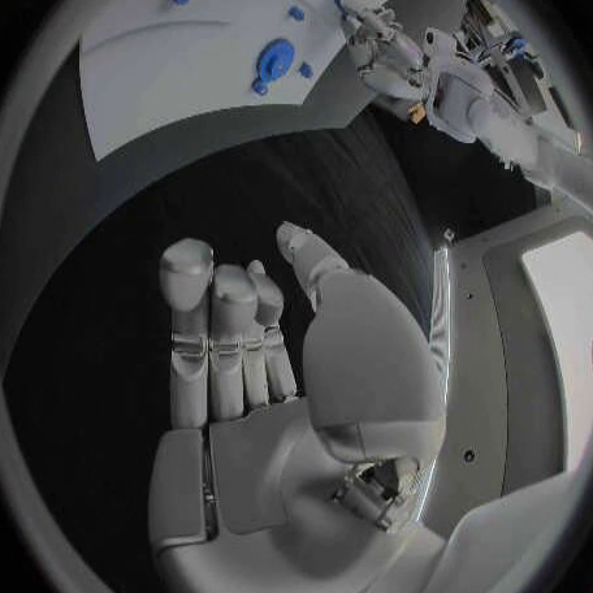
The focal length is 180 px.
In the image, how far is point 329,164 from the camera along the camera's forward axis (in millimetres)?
1008

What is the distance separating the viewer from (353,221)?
3.421 ft

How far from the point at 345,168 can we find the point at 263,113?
3.404 feet

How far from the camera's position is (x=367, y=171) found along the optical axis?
4.282 feet

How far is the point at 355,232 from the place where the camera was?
1.039 meters

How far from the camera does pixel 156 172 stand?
0.193 meters

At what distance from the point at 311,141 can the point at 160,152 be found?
103.8 centimetres

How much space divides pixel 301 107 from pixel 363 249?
0.855m

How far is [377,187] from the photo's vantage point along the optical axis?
1358mm

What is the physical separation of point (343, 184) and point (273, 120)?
2.924 ft

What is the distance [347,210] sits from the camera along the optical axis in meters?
1.032

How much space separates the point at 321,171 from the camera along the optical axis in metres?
0.955

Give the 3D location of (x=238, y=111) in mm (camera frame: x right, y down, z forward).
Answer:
(-97, -248, 220)

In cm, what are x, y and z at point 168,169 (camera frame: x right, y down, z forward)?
(-20.8, -16.5, 21.0)

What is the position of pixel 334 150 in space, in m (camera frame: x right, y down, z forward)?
(0.275, -0.845, 1.077)

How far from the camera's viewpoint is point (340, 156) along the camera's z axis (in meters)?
1.100

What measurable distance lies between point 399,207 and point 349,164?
84.3 centimetres
